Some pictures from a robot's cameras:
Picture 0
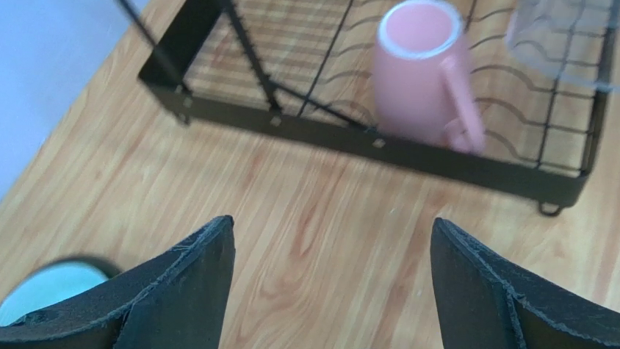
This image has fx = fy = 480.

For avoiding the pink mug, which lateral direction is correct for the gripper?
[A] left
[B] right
[A] left
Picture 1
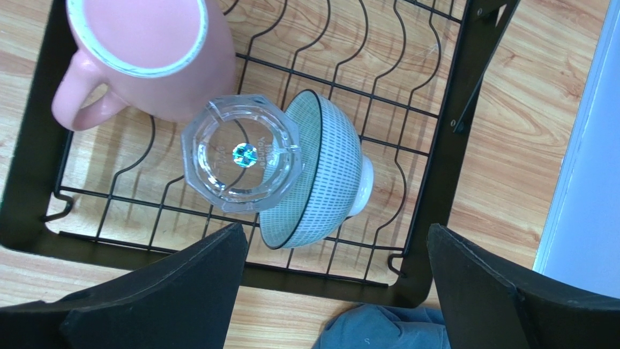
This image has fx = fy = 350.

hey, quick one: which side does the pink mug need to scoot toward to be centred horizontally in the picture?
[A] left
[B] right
[B] right
